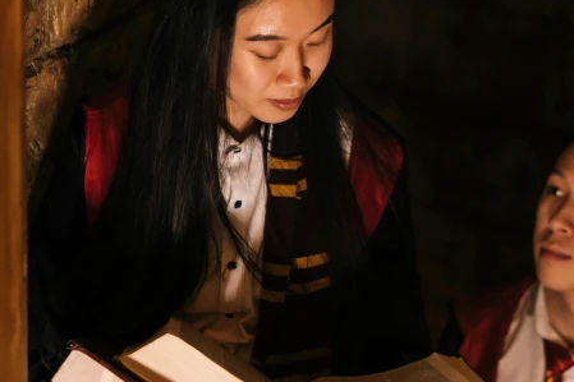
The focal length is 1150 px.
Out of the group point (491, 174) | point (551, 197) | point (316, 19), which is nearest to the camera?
point (316, 19)

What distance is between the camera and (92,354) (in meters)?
1.37

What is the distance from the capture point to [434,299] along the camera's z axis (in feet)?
7.20

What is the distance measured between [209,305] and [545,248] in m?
0.55

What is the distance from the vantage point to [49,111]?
1.79m

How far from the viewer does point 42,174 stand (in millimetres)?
1756

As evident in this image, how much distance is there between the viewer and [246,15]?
152cm

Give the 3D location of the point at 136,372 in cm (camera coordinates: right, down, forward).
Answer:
(-18, 22, 140)

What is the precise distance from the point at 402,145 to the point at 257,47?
1.17 feet

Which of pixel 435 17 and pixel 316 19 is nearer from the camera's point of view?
pixel 316 19

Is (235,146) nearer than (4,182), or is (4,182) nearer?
(4,182)

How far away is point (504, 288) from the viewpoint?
1.93 metres

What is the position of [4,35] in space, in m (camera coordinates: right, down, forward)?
(-0.29, -0.16, 1.20)

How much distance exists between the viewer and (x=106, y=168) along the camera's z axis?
1.61m

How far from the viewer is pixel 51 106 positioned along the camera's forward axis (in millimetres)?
1794

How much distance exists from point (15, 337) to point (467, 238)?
44.0 inches

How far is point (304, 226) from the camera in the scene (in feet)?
5.58

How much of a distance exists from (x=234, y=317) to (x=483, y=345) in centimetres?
47

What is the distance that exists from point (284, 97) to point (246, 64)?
0.23ft

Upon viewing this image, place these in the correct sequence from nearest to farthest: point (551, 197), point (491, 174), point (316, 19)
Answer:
point (316, 19), point (551, 197), point (491, 174)

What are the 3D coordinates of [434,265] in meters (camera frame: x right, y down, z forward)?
(0.28, 0.14, 2.21)

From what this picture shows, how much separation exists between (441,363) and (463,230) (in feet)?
2.13

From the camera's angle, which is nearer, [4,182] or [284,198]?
[4,182]
